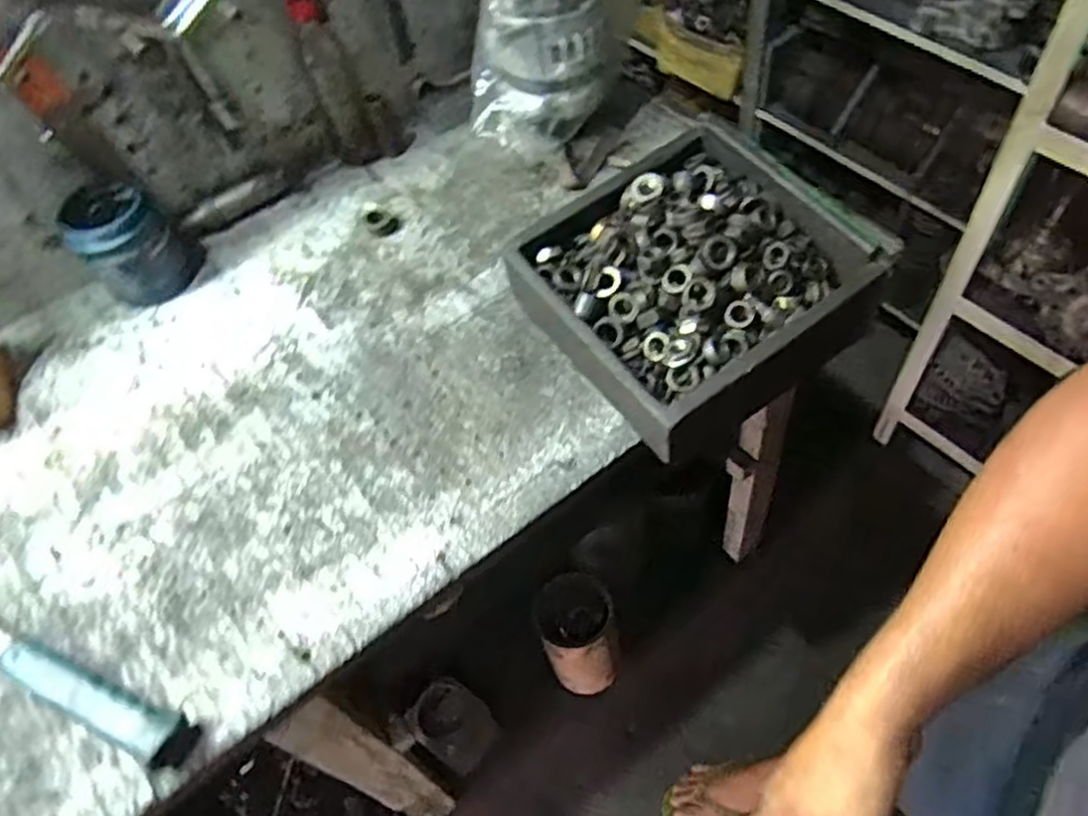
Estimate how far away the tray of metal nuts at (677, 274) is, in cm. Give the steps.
Edge pixels: (623, 421), (871, 226)
Actual size: about 29.0 cm
Apparent size = sqrt((871 - 623)^2 + (421 - 226)^2) = 315 px
Focal length: about 740 px
Distance from the camera = focal length * actual size / apparent size = 740 * 29.0 / 315 = 68.1 cm
